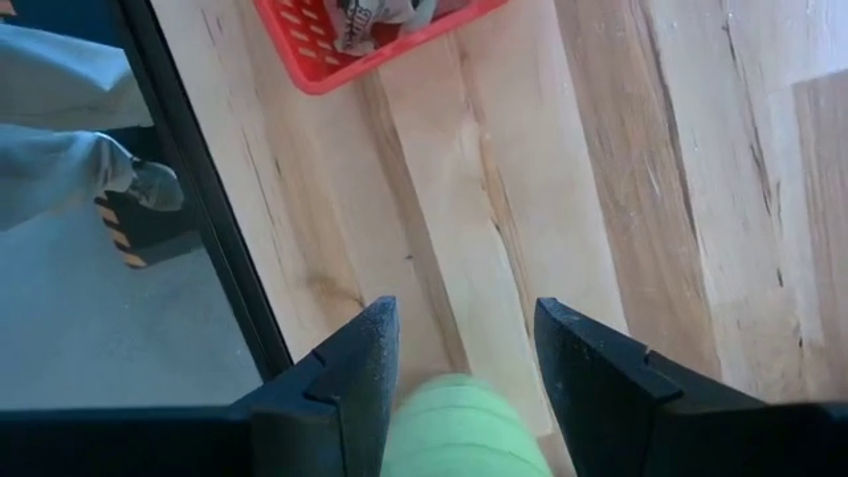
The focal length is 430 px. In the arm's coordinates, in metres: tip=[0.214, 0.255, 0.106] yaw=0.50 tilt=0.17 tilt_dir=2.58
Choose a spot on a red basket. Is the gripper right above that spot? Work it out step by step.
Red basket: pixel (310, 61)
Where the gripper would land: (471, 229)
Gap right in the image ~ -0.064 m
Gap up in the image ~ 0.074 m
Image right, in the arm's axes = (cos(yaw), sin(yaw)) = (cos(0.50), sin(0.50)) = (0.878, 0.479)
Image up, in the arm's axes = (-sin(yaw), cos(yaw)) = (-0.479, 0.878)
Move = gap right * image right + gap up * image up = -0.064 * (0.878, 0.479) + 0.074 * (-0.479, 0.878) = (-0.092, 0.034) m
New position = tip + move = (0.214, 0.255) + (-0.092, 0.034) = (0.122, 0.289) m
Distance to move = sqrt((-0.092)**2 + 0.034**2) = 0.098 m
Lined up (within 0.02 m)? 0.098 >= 0.02, so no
